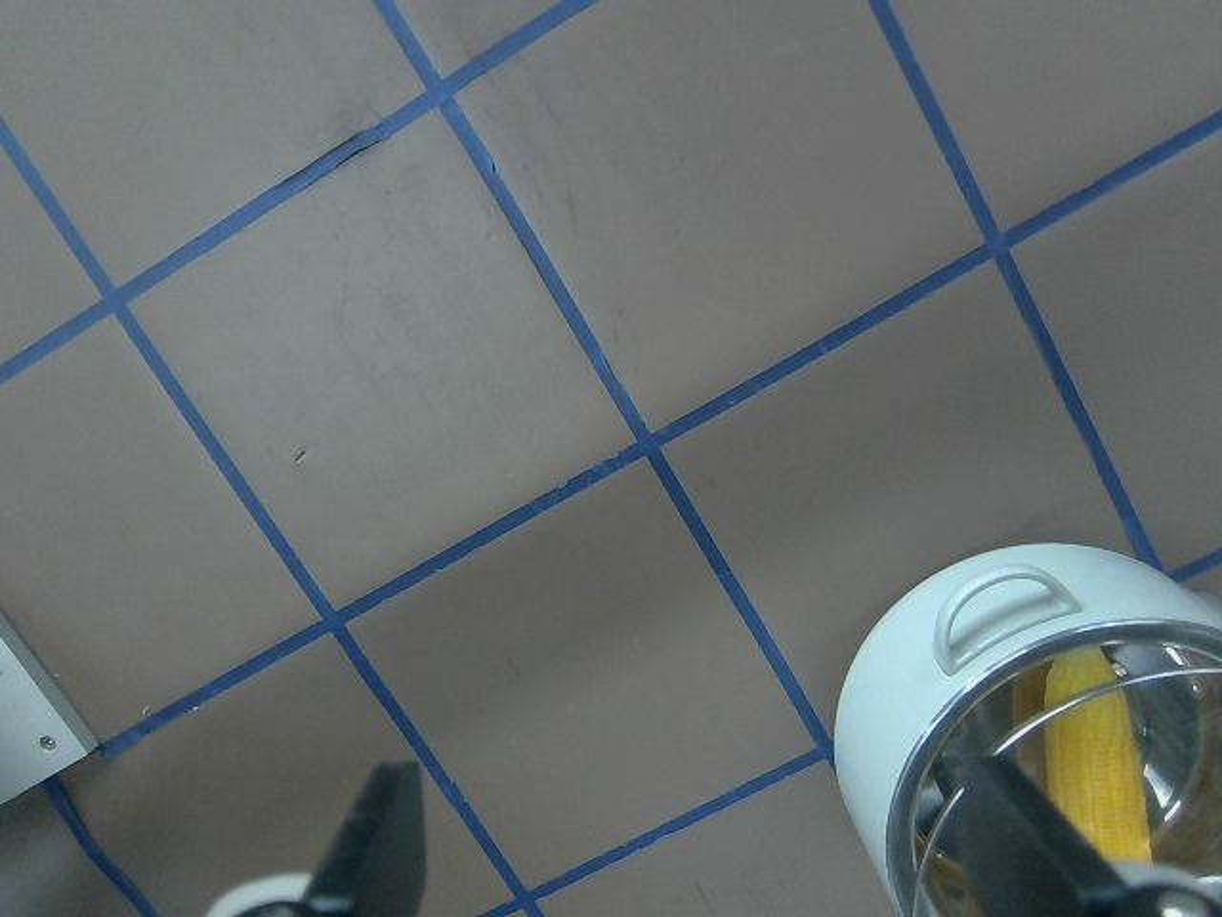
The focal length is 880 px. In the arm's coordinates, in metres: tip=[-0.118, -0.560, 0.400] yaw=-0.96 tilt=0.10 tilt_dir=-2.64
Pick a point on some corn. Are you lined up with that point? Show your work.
Corn: at (1093, 768)
Spot straight below the gripper: (643, 423)
Offset right in the picture: about 0.251 m
Offset up in the picture: about -0.184 m
Picture right, in the arm's axes = (cos(yaw), sin(yaw)) = (cos(-0.96), sin(-0.96)) = (0.574, -0.819)
Picture up, in the arm's axes = (-sin(yaw), cos(yaw)) = (0.819, 0.574)
Move = offset right * picture right + offset up * picture up = 0.251 * (0.574, -0.819) + (-0.184) * (0.819, 0.574) = (-0.007, -0.311) m
Goal = tip + move = (-0.118, -0.560) + (-0.007, -0.311) = (-0.125, -0.871) m
Distance to move = sqrt((-0.007)^2 + (-0.311)^2) = 0.311 m
Lined up (within 0.02 m)? 0.311 >= 0.02, so no
